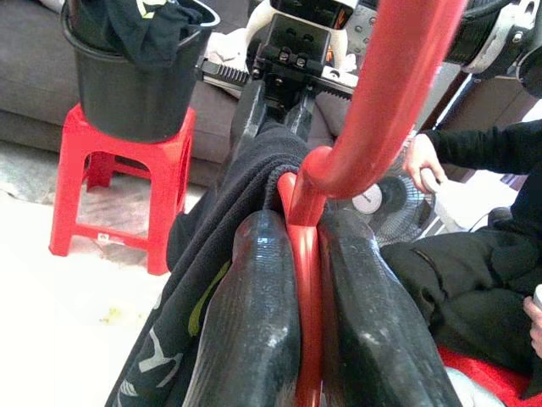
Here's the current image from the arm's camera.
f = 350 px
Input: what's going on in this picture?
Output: a gripper with shiny black fingers is around a red tube-like bar, with dark cloth beside it, a black bucket on a red stool, and a person in dark clothes sitting on the right.
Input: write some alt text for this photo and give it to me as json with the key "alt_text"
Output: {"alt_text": "view down a robot gripper with black fingers, with a red bar between them, a dark cloth, and a bucket on a stool nearby"}
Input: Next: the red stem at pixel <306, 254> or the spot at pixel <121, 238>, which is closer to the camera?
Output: red stem at pixel <306, 254>
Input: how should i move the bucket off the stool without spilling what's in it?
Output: hold both sides, keep it upright
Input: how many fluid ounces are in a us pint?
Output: there are 16 us fluid ounces in a us pint.
